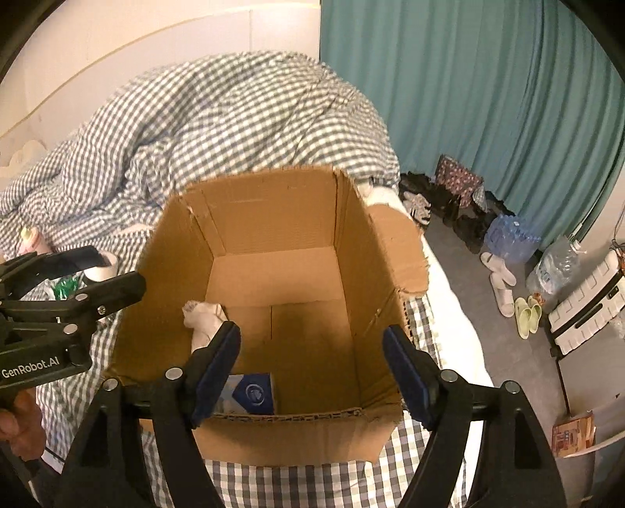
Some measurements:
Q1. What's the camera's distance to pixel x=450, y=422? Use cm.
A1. approx. 4.7cm

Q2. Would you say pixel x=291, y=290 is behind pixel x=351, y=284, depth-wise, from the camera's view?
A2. yes

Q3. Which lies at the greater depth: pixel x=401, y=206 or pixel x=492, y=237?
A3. pixel x=492, y=237

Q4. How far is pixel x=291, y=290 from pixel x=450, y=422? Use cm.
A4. approx. 31.4cm

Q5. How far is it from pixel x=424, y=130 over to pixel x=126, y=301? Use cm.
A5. approx. 173.7cm

